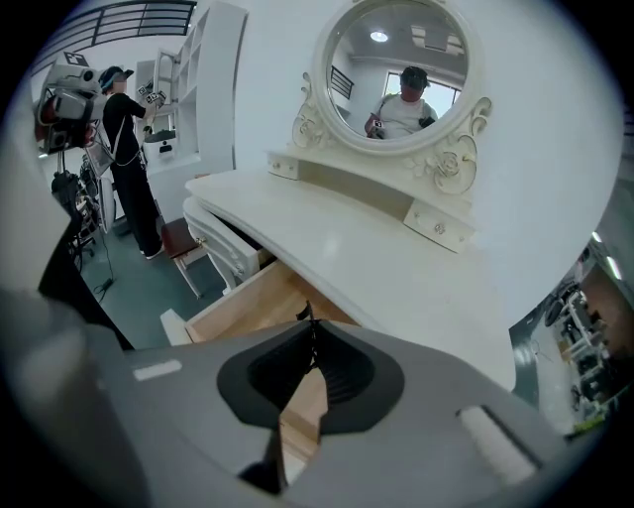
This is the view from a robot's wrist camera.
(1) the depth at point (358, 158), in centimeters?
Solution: 47.0
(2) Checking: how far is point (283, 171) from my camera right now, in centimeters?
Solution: 54.5
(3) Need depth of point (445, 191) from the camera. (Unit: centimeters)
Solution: 33.9
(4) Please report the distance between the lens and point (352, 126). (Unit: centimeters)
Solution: 43.3
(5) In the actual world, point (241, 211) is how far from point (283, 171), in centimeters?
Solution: 32.2
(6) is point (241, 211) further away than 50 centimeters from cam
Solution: no
